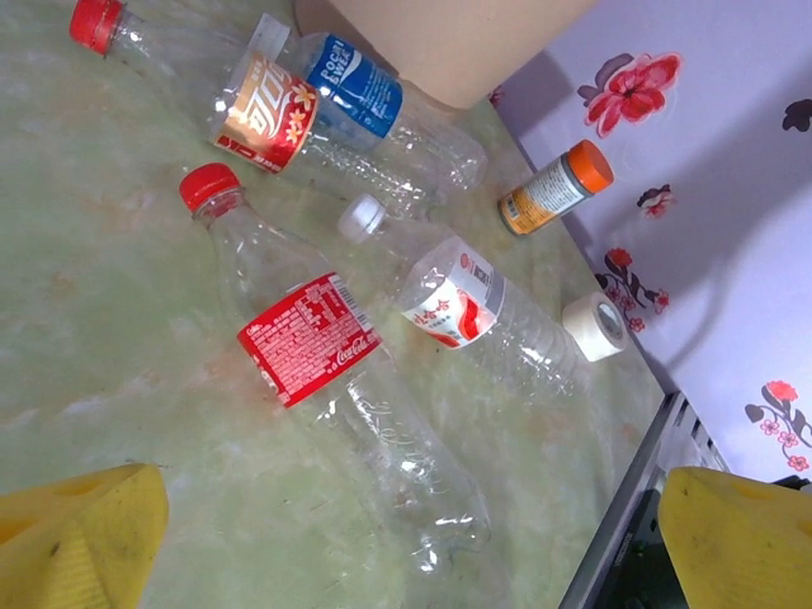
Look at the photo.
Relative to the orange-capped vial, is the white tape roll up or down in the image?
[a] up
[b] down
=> [b]
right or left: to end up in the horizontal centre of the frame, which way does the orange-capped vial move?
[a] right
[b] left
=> [b]
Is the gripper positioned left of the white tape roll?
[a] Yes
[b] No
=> [a]
